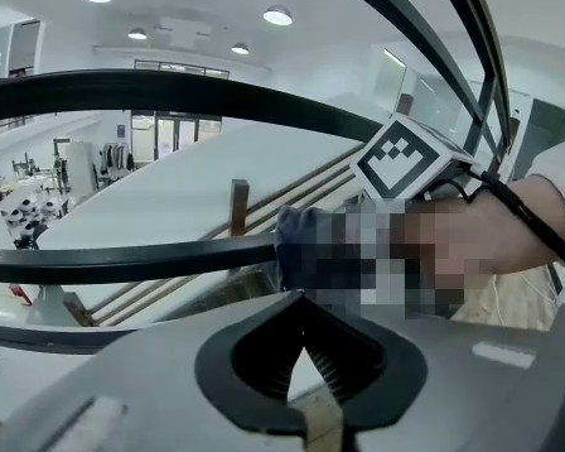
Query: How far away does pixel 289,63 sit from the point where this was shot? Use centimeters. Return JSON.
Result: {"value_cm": 419}
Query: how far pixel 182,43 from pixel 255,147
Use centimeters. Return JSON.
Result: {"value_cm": 490}
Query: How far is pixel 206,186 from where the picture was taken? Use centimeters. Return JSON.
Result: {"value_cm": 163}
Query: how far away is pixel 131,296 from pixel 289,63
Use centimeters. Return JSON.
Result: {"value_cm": 610}
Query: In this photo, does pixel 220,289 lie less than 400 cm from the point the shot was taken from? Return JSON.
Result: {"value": true}
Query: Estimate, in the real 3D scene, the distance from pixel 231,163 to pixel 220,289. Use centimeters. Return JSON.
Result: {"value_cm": 151}
